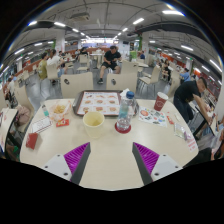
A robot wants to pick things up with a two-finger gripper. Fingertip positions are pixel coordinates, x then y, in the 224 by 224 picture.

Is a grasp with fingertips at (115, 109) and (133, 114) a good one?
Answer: No

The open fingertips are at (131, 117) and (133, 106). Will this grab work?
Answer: No

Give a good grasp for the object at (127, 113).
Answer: [[119, 98], [136, 98]]

